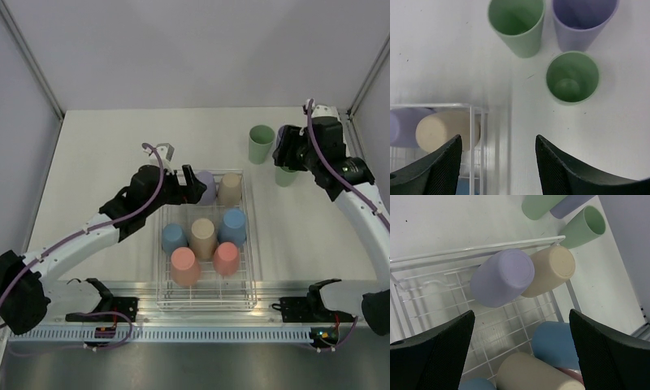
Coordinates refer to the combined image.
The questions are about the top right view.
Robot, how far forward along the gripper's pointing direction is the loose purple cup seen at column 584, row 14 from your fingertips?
27.3 centimetres

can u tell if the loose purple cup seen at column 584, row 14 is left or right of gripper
right

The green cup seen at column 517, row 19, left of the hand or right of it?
right

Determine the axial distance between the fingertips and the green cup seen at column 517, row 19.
29.5 centimetres

